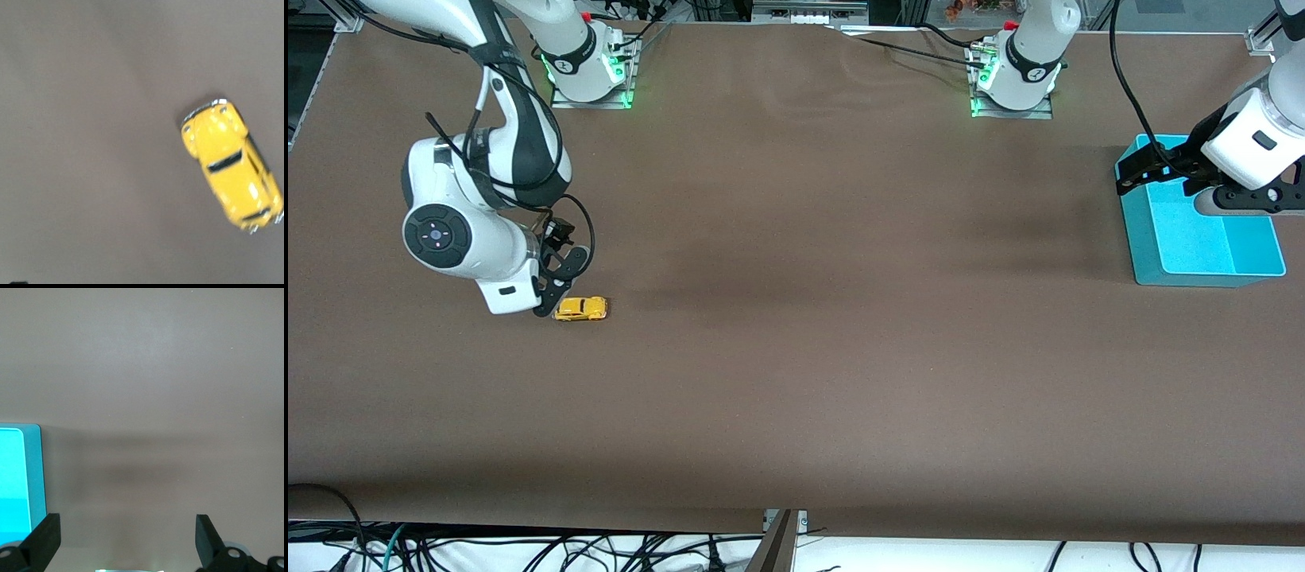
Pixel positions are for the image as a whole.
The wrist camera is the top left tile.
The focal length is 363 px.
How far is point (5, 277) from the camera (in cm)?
38.0
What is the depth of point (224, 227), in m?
0.321
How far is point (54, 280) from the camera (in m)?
0.371
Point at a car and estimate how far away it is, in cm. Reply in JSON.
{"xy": [234, 179], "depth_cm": 26.7}
